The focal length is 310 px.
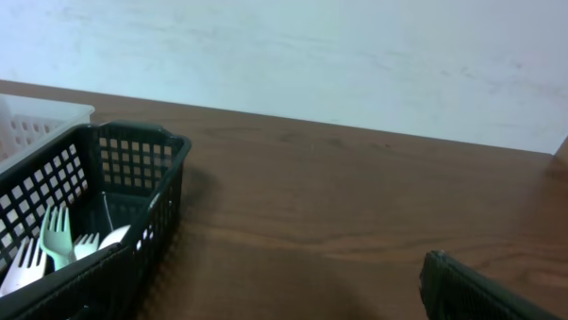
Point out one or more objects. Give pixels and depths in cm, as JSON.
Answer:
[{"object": "black basket", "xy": [142, 179], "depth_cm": 34.3}, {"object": "pale wall", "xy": [307, 57], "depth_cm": 54.6}]

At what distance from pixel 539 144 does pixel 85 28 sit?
35.28 inches

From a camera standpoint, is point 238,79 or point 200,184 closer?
point 200,184

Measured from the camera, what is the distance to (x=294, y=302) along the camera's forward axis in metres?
0.272

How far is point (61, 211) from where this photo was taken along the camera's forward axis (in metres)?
0.281

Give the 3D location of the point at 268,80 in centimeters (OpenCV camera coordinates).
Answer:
(-2.9, -14.8, 57.3)

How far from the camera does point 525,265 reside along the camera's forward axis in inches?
13.77

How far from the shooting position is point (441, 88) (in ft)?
1.862

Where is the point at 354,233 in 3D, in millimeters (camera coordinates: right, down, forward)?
(81, 85, 357)

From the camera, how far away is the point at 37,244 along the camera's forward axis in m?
0.250

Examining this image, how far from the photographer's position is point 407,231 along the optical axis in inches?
14.69

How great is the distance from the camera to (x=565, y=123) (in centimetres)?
59.4

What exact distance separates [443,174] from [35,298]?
0.546 m

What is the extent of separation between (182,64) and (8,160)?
14.38 inches

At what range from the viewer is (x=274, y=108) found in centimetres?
60.3

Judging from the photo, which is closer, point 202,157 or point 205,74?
point 202,157

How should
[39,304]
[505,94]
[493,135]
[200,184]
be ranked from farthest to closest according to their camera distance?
1. [493,135]
2. [505,94]
3. [200,184]
4. [39,304]

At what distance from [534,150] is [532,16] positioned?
272 mm
